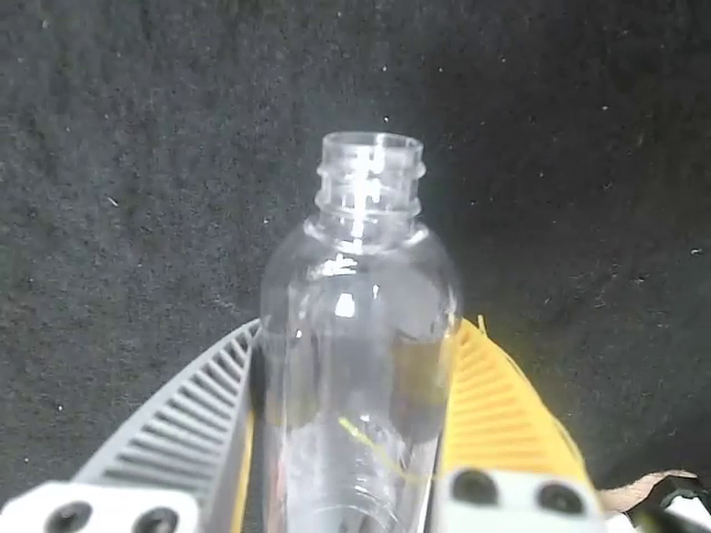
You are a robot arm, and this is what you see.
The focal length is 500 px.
What's the distance between the surface at (190, 287) and the surface at (104, 147)? Reply in plain English. That's roughly 4.9 centimetres.
whats closer to the camera the surface at (190, 287) or the surface at (498, 89)
Reply in plain English. The closer one is the surface at (498, 89).
Taking depth into account, what's the distance between the surface at (697, 488) and the surface at (461, 343)? Reply in plain English. I'd say 15.6 centimetres.
how far is the surface at (558, 339) from the surface at (498, 89) in real life
Reply in plain English. Close to 8.5 centimetres.
